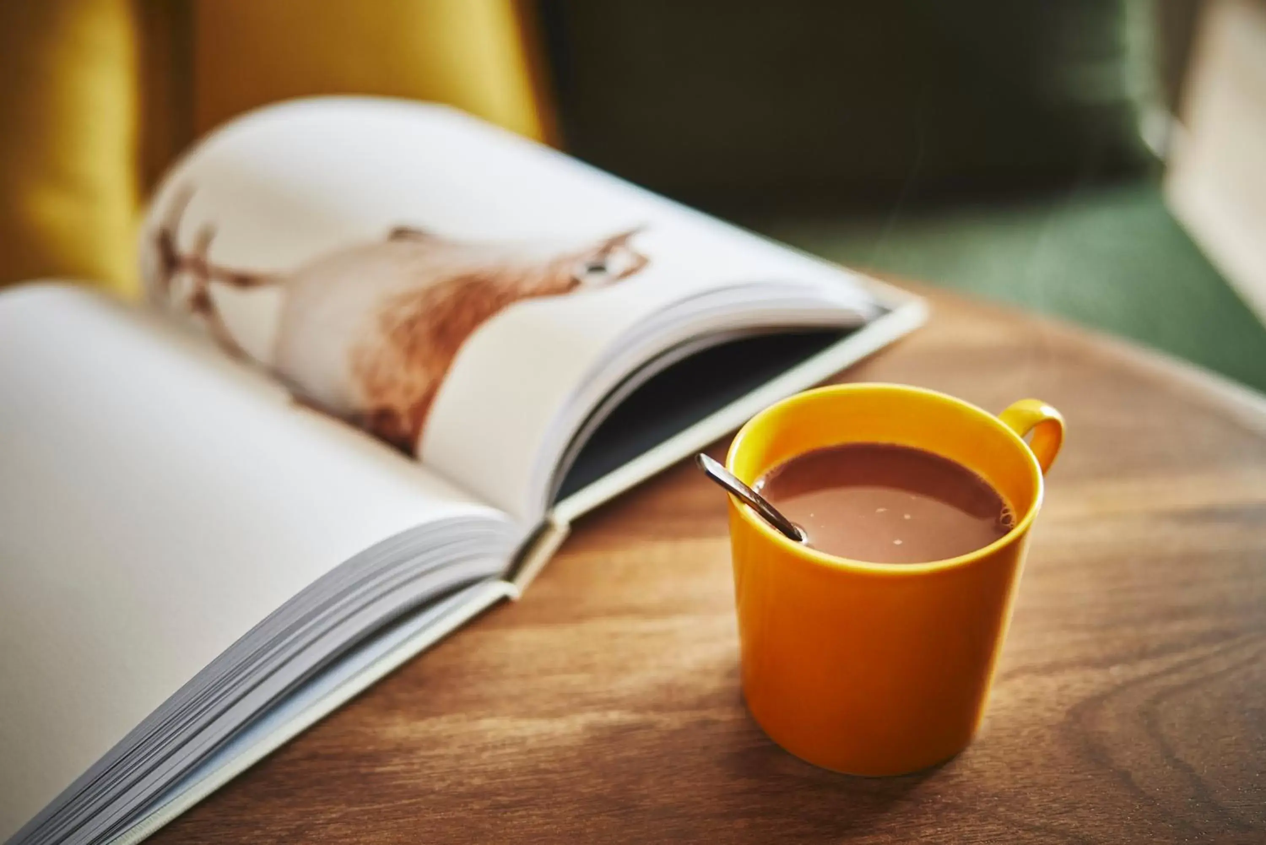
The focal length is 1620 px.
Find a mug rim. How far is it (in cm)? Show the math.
Pixel: (875, 564)
Endpoints: (726, 468), (1042, 496)
Size in pixels = √((1042 - 726)² + (496 - 468)²) = 317 px
Actual size ≈ 7.9 cm
Distance = focal length · actual size / size in pixels = 1620 · 7.9 / 317 = 40.4 cm
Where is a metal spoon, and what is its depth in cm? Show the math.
Pixel: (750, 498)
Endpoints: (695, 456), (808, 541)
Size in pixels = √((808 - 695)² + (541 - 456)²) = 141 px
Actual size ≈ 3.6 cm
Distance = focal length · actual size / size in pixels = 1620 · 3.6 / 141 = 41.4 cm
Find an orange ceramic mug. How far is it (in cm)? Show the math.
Pixel: (871, 616)
Endpoints: (833, 768), (932, 391)
Size in pixels = √((932 - 833)² + (768 - 391)²) = 390 px
Actual size ≈ 10.2 cm
Distance = focal length · actual size / size in pixels = 1620 · 10.2 / 390 = 42.4 cm
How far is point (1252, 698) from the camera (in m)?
0.456
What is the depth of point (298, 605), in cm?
45.2
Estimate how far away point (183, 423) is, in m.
0.521
